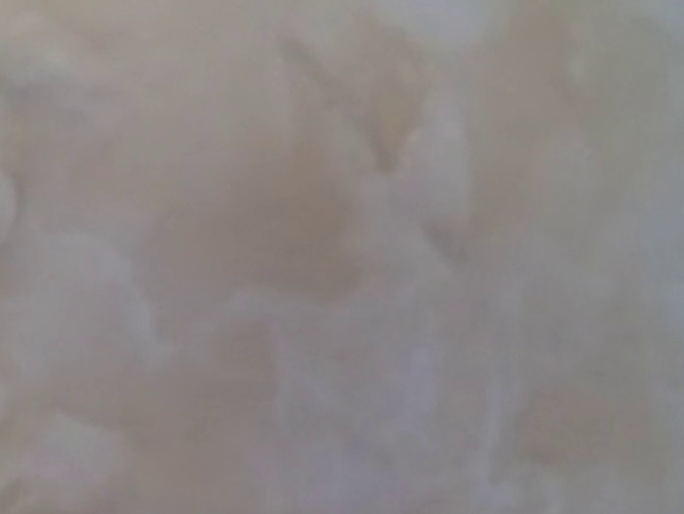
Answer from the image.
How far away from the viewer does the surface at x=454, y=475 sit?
12.9 centimeters
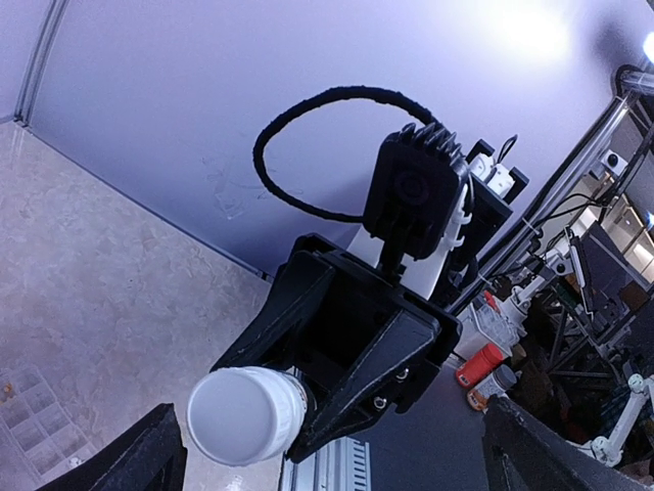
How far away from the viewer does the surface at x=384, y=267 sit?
18.2 centimeters
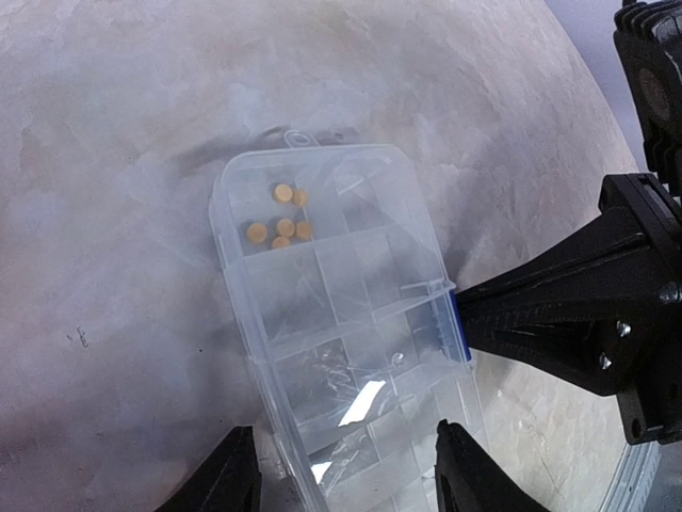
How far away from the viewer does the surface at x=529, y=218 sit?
19.2 centimeters
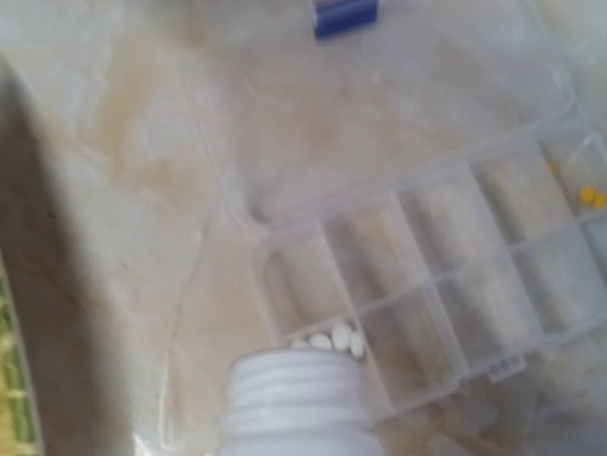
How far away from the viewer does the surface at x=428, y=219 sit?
17.6 centimeters
